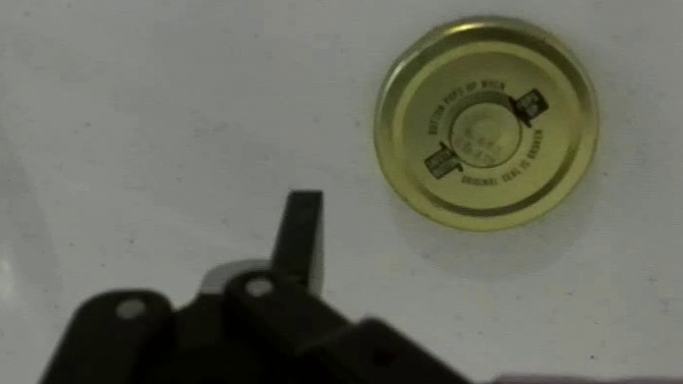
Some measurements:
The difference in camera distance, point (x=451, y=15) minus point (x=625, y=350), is -0.045 meters.
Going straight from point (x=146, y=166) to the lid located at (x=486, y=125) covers 0.107 meters.
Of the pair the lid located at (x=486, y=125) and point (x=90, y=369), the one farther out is the lid located at (x=486, y=125).
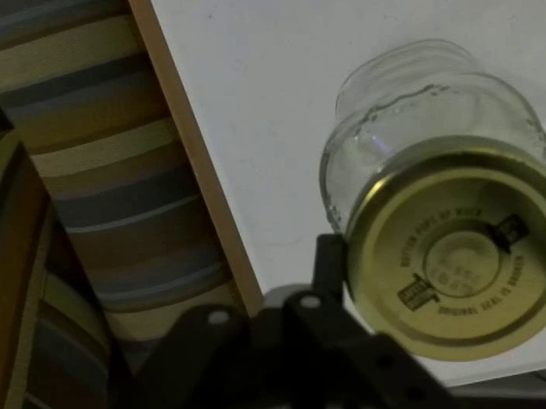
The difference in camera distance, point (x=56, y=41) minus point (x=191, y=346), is 0.275 meters.
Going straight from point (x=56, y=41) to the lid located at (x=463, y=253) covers 0.319 meters.
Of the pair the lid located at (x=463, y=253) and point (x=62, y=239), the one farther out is point (x=62, y=239).
